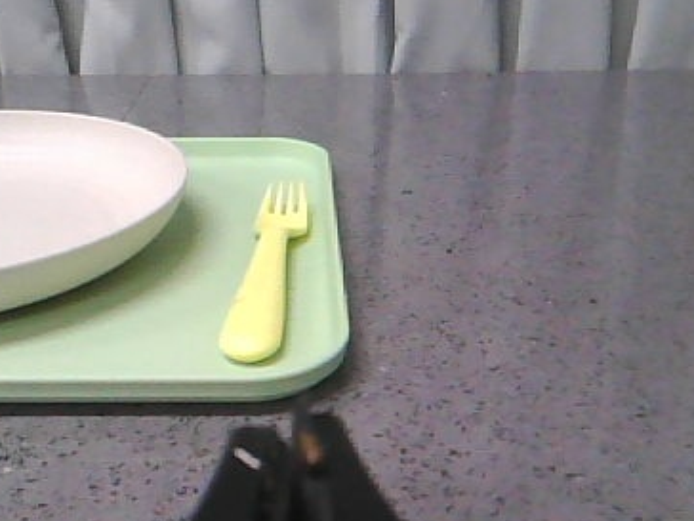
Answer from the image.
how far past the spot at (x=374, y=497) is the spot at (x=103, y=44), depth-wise 0.643 metres.
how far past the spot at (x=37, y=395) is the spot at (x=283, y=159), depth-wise 0.237 metres.
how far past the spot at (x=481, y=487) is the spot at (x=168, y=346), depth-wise 0.065 metres.
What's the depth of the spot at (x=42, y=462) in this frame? 0.275 metres.
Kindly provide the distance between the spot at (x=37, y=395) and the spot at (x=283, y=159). 0.265 metres.
